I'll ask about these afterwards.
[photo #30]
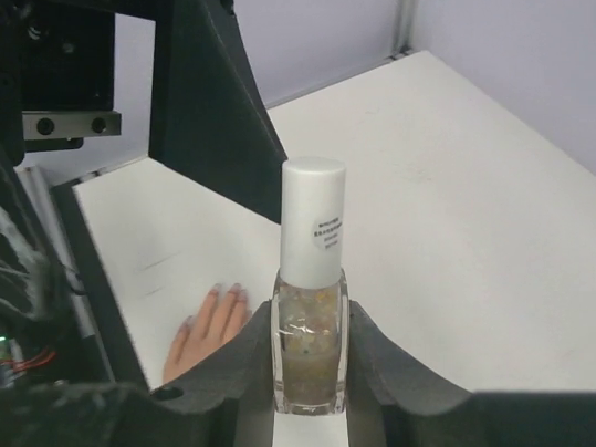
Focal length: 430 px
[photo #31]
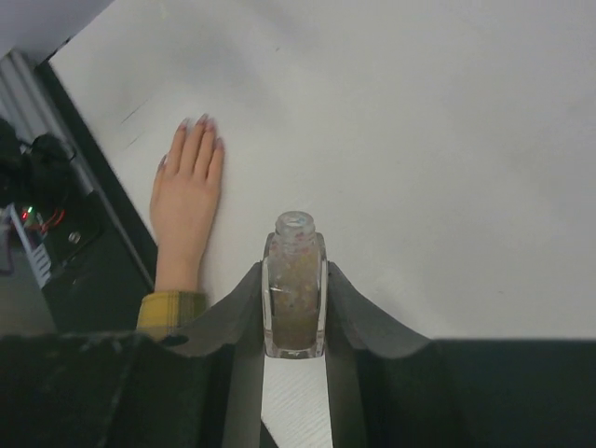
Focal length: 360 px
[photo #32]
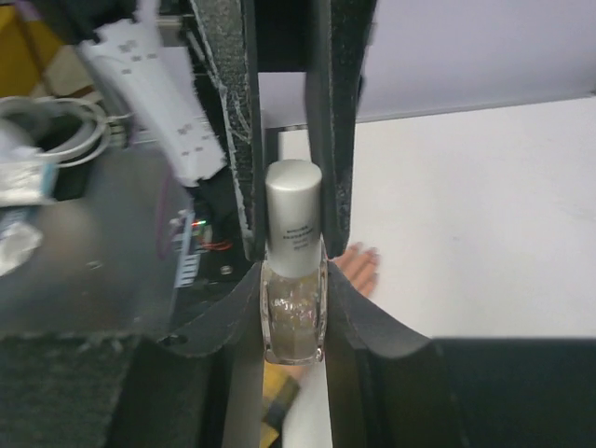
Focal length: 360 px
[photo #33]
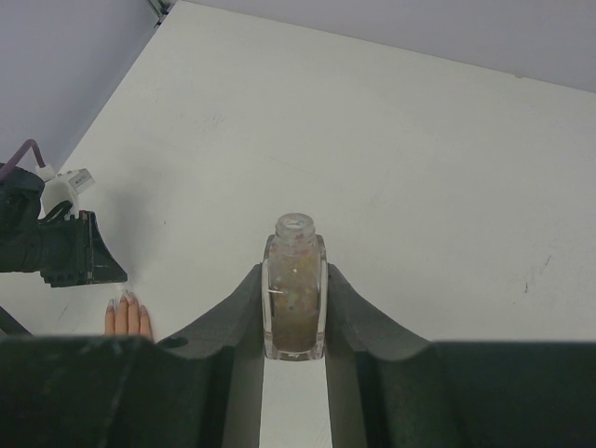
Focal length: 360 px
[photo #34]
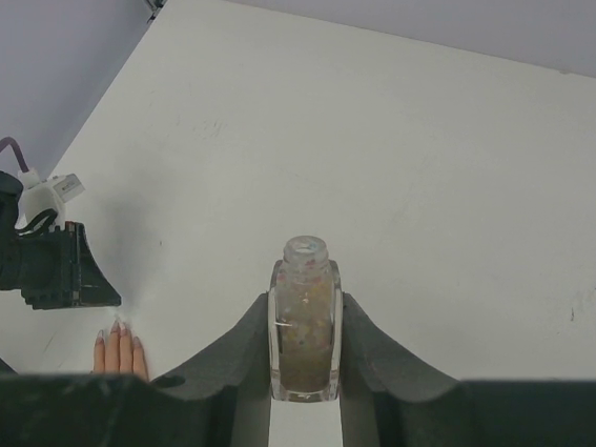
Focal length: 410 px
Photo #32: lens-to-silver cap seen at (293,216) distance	9.0 centimetres.
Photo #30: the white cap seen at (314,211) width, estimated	1.6 centimetres.
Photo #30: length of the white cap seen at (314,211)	3.4 centimetres.
